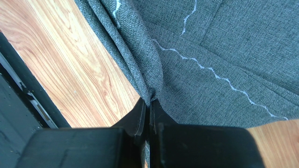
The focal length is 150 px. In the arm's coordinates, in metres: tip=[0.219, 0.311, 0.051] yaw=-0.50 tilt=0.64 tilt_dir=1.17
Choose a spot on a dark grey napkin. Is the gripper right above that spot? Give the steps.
Dark grey napkin: at (217, 42)
Spot straight below the gripper: (149, 90)
Offset right in the image ≈ 0.075 m
Offset up in the image ≈ 0.056 m
Image right, in the arm's axes = (cos(yaw), sin(yaw)) = (cos(-0.50), sin(-0.50)) = (0.878, -0.479)
Image up, in the arm's axes = (-sin(yaw), cos(yaw)) = (0.479, 0.878)
Move = offset right · image right + offset up · image up = 0.075 · (0.878, -0.479) + 0.056 · (0.479, 0.878) = (0.093, 0.013) m
New position = tip + move = (0.219, 0.311) + (0.093, 0.013) = (0.312, 0.324) m
Distance to move = √(0.093² + 0.013²) = 0.094 m
Lined up (within 0.02 m)? 0.094 ≥ 0.02, so no
